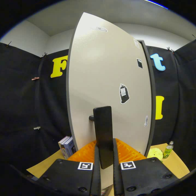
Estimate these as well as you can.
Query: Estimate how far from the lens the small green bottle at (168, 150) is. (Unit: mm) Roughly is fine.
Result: around 391 millimeters
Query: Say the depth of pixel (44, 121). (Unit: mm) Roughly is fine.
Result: around 916 millimeters
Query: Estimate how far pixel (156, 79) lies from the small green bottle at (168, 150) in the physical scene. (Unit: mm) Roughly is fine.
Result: around 800 millimeters
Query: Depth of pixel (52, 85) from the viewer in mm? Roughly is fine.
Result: around 938 millimeters
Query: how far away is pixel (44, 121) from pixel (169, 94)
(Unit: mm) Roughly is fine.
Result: around 1499 millimeters
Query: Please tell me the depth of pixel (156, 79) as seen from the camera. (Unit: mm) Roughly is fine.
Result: around 789 millimeters
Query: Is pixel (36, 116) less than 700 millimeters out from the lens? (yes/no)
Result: no
